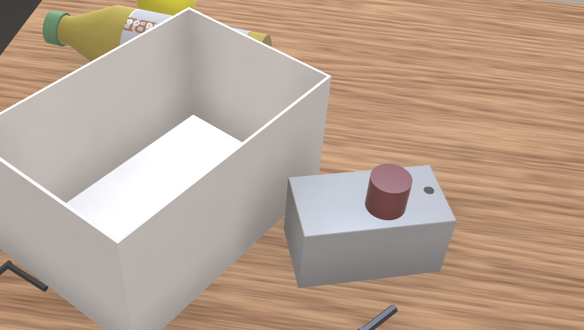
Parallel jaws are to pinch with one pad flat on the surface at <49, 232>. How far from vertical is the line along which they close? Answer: 90 deg.
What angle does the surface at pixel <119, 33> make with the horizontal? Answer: 41 deg.
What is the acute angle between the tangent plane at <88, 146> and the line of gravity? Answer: 0 deg.
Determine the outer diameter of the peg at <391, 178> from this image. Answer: 2.7cm.
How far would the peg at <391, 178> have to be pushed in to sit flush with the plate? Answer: 2.5cm.
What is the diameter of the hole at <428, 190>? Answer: 0.7cm.
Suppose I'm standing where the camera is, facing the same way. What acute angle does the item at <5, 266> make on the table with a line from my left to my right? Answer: 32 deg.
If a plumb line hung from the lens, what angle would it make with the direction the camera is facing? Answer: 47 deg.
